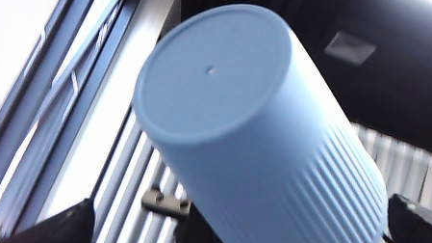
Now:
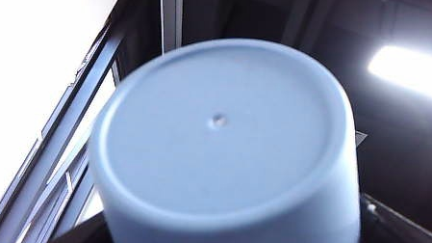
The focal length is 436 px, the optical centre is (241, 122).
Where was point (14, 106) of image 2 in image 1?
[15, 1]
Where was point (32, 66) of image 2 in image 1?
out of view
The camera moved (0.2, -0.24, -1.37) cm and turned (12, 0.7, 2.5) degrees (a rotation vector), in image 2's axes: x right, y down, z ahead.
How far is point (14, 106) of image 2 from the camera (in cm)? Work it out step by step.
In image 1: (15, 1)
Lens distortion: small
Without the rotation = (15, 1) rotated by (-12, -0.7, -2.5) degrees = (13, 104)
Parallax in y = 104 − 106 = -2 px, too small to triangulate
Estimated depth ≈ 117.7 cm
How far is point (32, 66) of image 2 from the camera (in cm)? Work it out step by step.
In image 1: out of view, so can't triangulate
Estimated depth ≈ 117.8 cm
